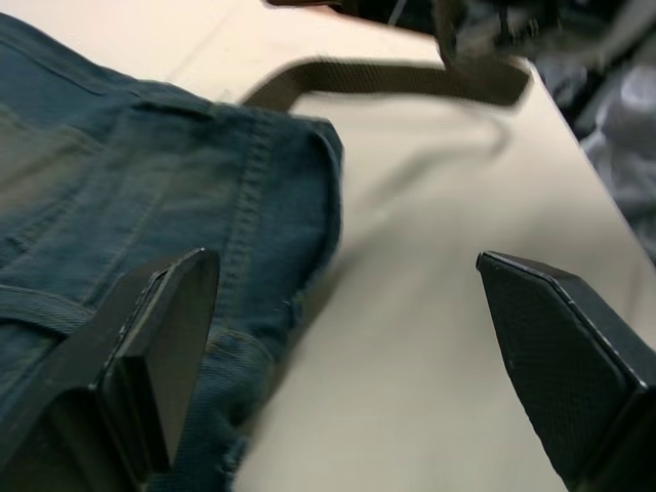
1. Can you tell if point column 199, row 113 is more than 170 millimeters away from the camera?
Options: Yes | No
Yes
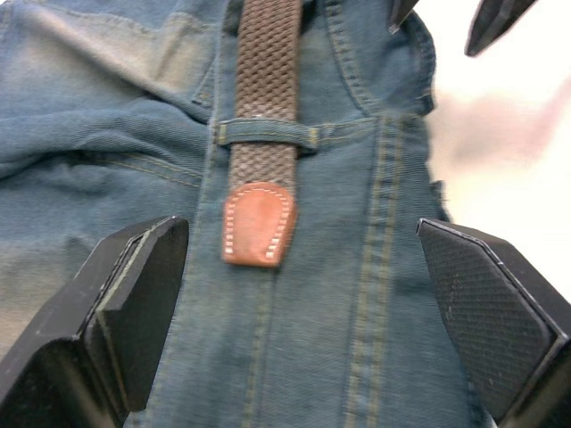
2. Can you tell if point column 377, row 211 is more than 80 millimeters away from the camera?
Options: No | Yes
Yes
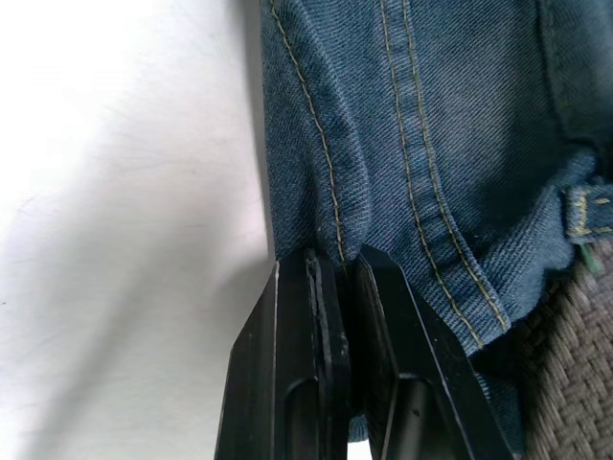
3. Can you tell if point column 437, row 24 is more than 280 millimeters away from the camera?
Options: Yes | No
No
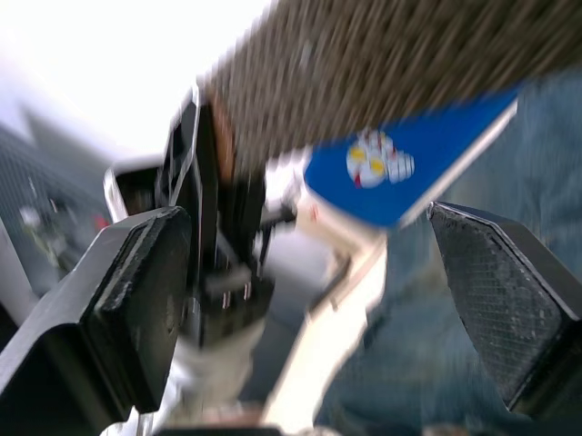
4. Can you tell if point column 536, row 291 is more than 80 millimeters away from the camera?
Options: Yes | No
No
